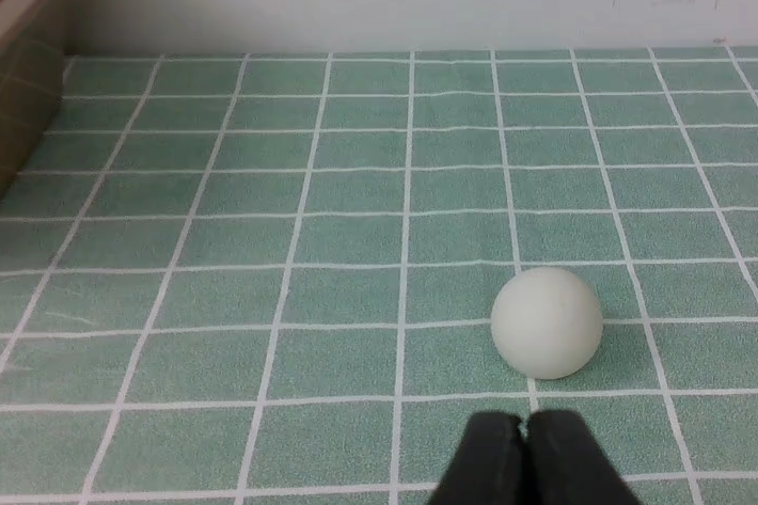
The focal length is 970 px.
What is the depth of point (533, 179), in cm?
47.3
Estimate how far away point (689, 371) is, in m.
0.36
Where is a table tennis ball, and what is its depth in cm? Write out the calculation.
Pixel: (547, 313)
Edges: (491, 322), (602, 322)
Apparent size = 602 - 491 = 111 px
Real size ≈ 4.0 cm
Depth = focal length × real size / apparent size = 970 × 4.0 / 111 = 35.0 cm
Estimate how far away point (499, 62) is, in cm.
58.4
